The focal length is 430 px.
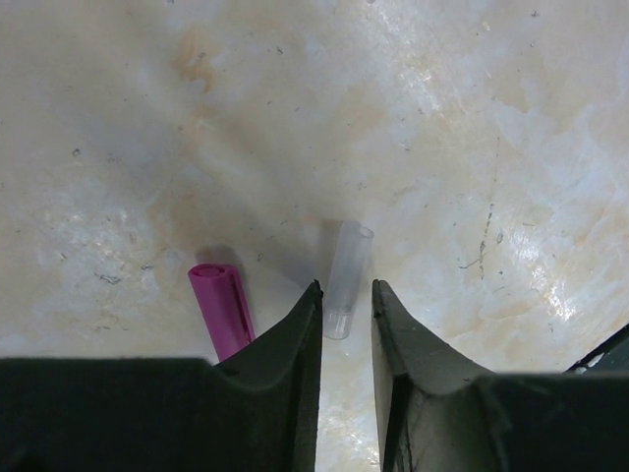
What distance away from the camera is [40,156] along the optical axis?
0.121m

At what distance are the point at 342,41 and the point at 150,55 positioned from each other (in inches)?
2.07

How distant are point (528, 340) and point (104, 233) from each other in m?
0.176

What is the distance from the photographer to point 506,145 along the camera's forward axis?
0.475 ft

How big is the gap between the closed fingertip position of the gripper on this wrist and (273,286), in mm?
27

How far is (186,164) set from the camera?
129 mm

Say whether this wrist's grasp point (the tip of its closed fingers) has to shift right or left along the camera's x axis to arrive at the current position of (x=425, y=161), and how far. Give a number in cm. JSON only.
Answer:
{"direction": "right", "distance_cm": 2.5}

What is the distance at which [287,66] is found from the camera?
122mm

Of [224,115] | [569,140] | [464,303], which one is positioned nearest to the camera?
[224,115]

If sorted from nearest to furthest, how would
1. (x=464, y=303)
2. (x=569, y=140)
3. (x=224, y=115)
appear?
(x=224, y=115) < (x=569, y=140) < (x=464, y=303)

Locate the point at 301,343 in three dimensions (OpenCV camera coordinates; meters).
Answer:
(-0.003, 0.023, 0.092)

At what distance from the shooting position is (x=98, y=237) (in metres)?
0.133

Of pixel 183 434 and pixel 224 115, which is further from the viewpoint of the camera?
pixel 224 115

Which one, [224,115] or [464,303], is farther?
[464,303]

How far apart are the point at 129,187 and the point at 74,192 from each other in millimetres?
15

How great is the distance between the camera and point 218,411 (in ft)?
0.111

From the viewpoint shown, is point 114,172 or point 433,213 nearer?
point 114,172

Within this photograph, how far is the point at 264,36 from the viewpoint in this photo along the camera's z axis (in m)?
0.119

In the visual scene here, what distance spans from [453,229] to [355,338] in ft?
0.187

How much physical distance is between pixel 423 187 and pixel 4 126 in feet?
0.403

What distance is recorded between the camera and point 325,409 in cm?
17.9

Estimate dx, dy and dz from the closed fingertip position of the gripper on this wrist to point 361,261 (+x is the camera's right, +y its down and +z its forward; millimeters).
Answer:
(4, -10, 4)

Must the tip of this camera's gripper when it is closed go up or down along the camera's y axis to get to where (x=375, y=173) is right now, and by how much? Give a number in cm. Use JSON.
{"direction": "up", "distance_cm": 4.0}

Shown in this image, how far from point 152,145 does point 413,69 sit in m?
0.081

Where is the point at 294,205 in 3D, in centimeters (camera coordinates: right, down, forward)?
(-0.6, -1.0, 14.0)

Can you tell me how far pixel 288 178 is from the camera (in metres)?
0.136

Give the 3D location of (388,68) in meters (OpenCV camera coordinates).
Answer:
(0.023, -0.051, 0.128)
